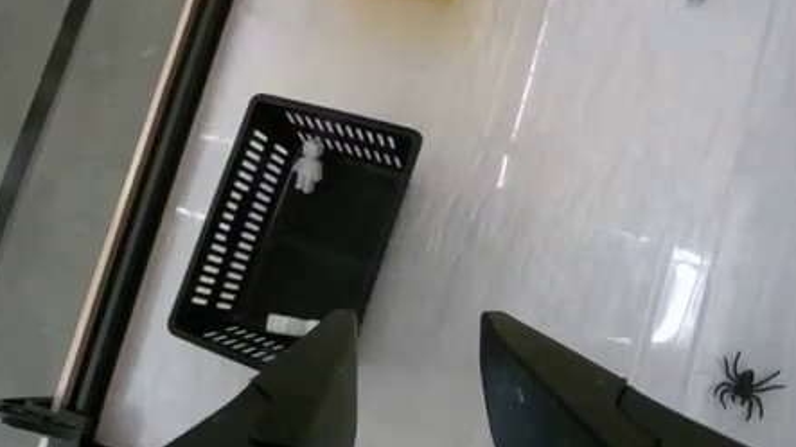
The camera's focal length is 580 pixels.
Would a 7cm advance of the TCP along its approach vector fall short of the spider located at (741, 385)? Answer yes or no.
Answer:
yes
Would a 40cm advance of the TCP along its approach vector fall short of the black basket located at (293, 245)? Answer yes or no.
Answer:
no
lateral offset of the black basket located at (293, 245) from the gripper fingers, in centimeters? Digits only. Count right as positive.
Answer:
-6.0
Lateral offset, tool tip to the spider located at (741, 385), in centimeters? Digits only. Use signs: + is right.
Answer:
18.8
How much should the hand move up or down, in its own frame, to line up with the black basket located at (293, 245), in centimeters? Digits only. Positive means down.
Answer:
8.2
